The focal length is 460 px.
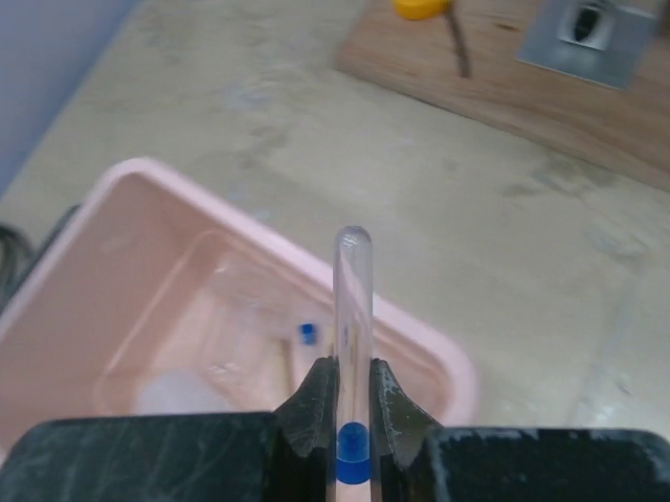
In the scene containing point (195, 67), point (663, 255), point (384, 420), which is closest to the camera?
point (384, 420)

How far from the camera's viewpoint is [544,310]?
1.160ft

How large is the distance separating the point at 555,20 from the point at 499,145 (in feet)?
0.43

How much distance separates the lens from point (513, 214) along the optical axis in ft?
1.26

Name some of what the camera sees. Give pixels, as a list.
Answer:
- thin clear blue-capped tube (352, 303)

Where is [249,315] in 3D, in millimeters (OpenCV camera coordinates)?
(-78, 60, 426)

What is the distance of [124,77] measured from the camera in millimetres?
569

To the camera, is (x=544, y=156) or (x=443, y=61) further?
(x=443, y=61)

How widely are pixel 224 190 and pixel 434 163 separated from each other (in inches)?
8.48

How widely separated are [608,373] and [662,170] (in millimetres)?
167

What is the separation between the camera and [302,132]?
1.545ft

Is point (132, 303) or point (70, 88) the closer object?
point (132, 303)

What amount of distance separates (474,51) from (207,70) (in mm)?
300

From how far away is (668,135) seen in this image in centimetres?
35.2

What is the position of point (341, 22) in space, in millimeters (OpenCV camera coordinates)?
(8, -250, 498)

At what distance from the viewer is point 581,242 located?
360 mm

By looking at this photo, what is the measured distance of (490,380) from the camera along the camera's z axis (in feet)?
1.15

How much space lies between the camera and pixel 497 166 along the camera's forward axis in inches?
15.73
